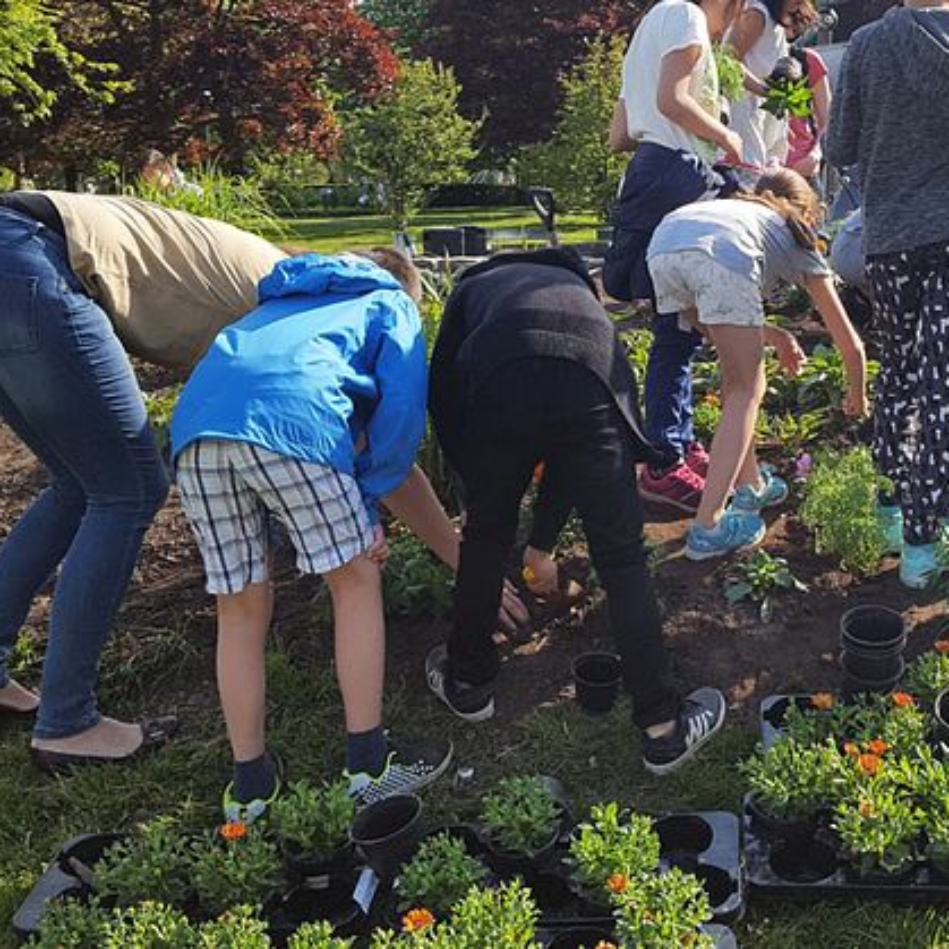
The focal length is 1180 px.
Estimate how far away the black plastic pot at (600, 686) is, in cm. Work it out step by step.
Edges: (597, 651), (597, 714)
Real size ≈ 16.6 cm
Size in pixels = 714 − 651 = 63 px
Distance from the camera = focal length × real size / size in pixels = 1180 × 16.6 / 63 = 310.9 cm
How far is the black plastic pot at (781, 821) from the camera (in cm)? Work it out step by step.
Edges: (741, 805), (820, 829)
Real size ≈ 17.3 cm
Size in pixels = √((820 − 741)² + (829 − 805)²) = 83 px
Distance from the camera = focal length × real size / size in pixels = 1180 × 17.3 / 83 = 246.0 cm
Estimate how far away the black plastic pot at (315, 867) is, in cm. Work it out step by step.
Edges: (284, 872), (356, 863)
Real size ≈ 15.3 cm
Size in pixels = √((356 − 284)² + (872 − 863)²) = 73 px
Distance from the camera = focal length × real size / size in pixels = 1180 × 15.3 / 73 = 247.3 cm
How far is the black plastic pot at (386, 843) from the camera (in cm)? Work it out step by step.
Edges: (387, 797), (387, 881)
Real size ≈ 18.0 cm
Size in pixels = 881 − 797 = 84 px
Distance from the camera = focal length × real size / size in pixels = 1180 × 18.0 / 84 = 252.9 cm
